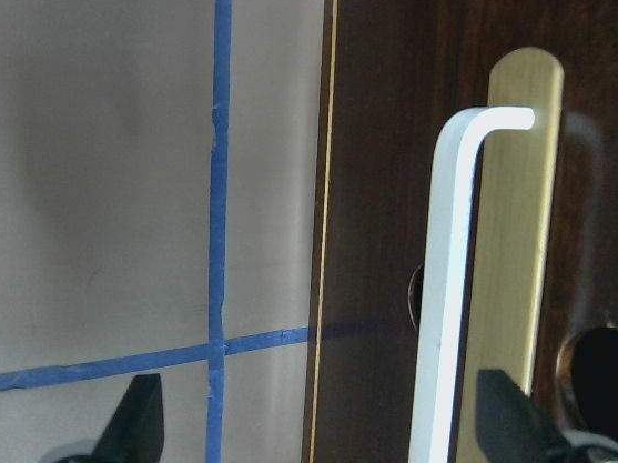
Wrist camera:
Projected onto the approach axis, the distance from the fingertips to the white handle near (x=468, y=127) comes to 1.7 centimetres.
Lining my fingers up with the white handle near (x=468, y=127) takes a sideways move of 5.0 centimetres to the right.
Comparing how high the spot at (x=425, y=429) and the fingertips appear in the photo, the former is lower.
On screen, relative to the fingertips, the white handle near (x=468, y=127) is higher.
